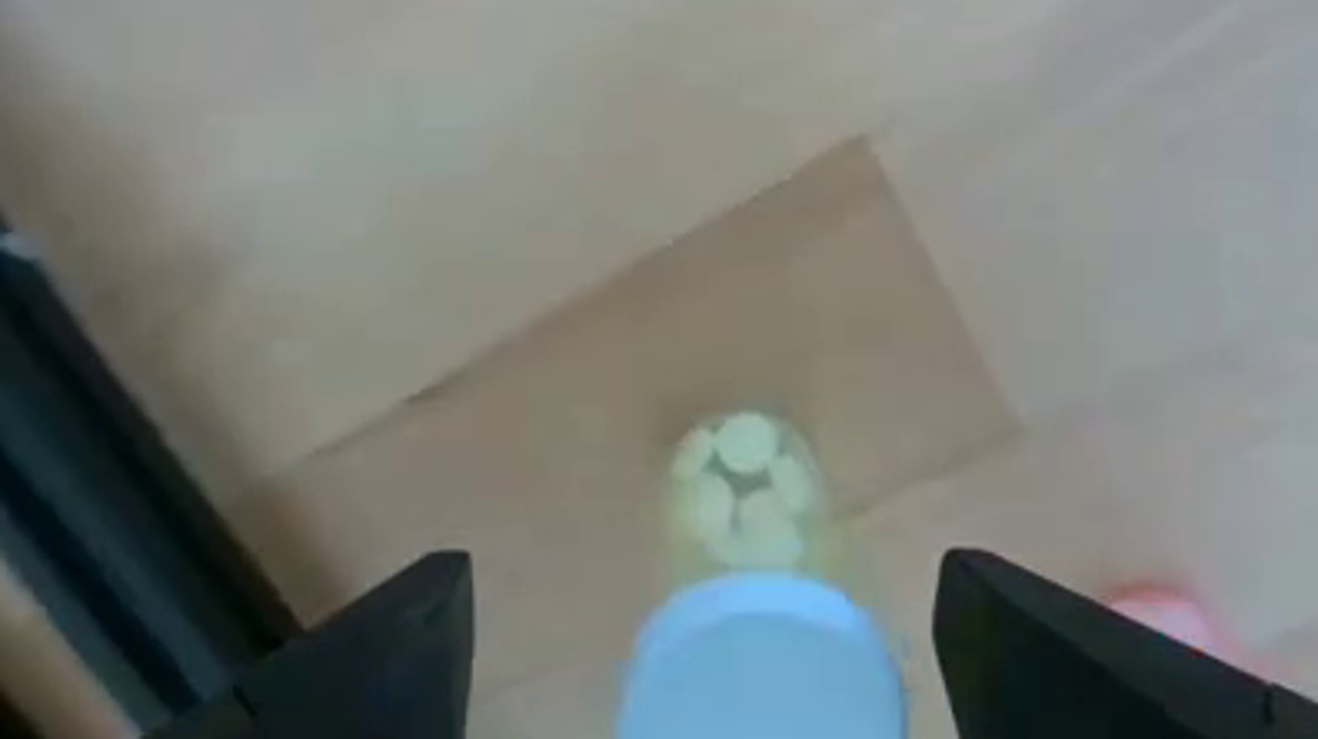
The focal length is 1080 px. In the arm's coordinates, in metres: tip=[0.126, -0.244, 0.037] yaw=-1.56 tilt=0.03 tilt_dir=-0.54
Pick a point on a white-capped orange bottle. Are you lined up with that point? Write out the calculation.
White-capped orange bottle: at (753, 680)
Where the gripper would land: (685, 603)
Gap right in the picture ≈ 0.004 m
Gap up in the picture ≈ 0.002 m
Picture right, in the arm's axes = (cos(yaw), sin(yaw)) = (cos(-1.56), sin(-1.56)) = (0.011, -1.000)
Picture up, in the arm's axes = (-sin(yaw), cos(yaw)) = (1.000, 0.011)
Move = gap right · picture right + gap up · picture up = 0.004 · (0.011, -1.000) + 0.002 · (1.000, 0.011) = (0.002, -0.004) m
Goal = tip + move = (0.126, -0.244) + (0.002, -0.004) = (0.128, -0.248) m
Distance to move = √(0.002² + (-0.004)²) = 0.004 m
Lined up (within 0.02 m)? 0.004 < 0.02, so yes
